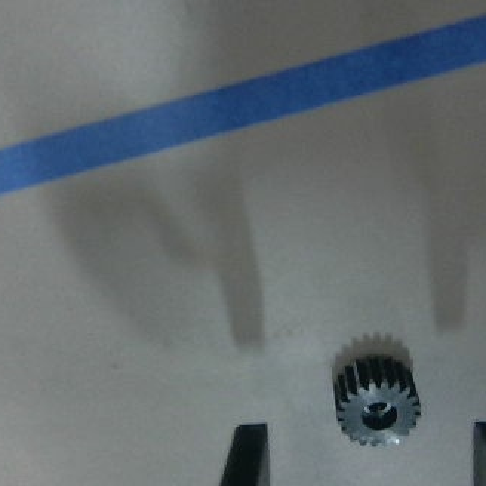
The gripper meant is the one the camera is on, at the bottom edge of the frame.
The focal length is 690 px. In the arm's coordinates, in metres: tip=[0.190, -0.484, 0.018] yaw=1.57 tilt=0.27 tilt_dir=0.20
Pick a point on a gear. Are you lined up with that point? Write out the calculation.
Gear: pixel (377, 394)
Where the gripper would land: (361, 414)
Error right in the picture ≈ 0.004 m
Error up in the picture ≈ 0.006 m
Picture right, in the arm's axes = (cos(yaw), sin(yaw)) = (cos(1.57), sin(1.57)) = (0.001, 1.000)
Picture up, in the arm's axes = (-sin(yaw), cos(yaw)) = (-1.000, 0.001)
Move = error right × picture right + error up × picture up = 0.004 × (0.001, 1.000) + 0.006 × (-1.000, 0.001) = (-0.006, 0.004) m
New position = tip + move = (0.190, -0.484) + (-0.006, 0.004) = (0.184, -0.480) m
Distance to move = √((-0.006)² + 0.004²) = 0.007 m
Lined up (within 0.02 m)? 0.007 < 0.02, so yes
